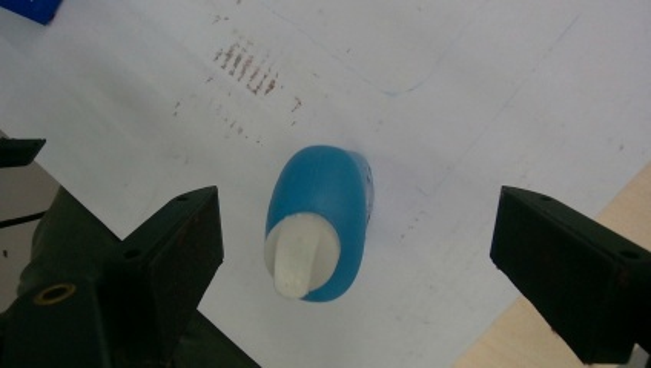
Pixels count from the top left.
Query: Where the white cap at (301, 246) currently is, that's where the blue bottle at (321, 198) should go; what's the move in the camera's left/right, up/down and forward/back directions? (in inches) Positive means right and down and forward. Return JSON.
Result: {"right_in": -0.3, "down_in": 0.8, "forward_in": -0.6}
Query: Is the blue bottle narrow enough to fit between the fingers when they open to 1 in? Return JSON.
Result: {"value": false}
